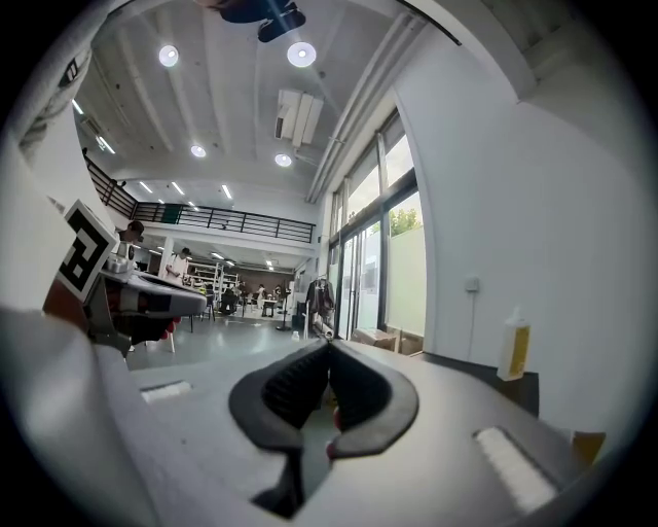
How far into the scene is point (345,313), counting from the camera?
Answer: 3.14 m
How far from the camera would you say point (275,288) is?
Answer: 6.02 m
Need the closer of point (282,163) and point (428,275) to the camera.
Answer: point (428,275)
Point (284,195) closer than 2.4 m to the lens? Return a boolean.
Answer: false
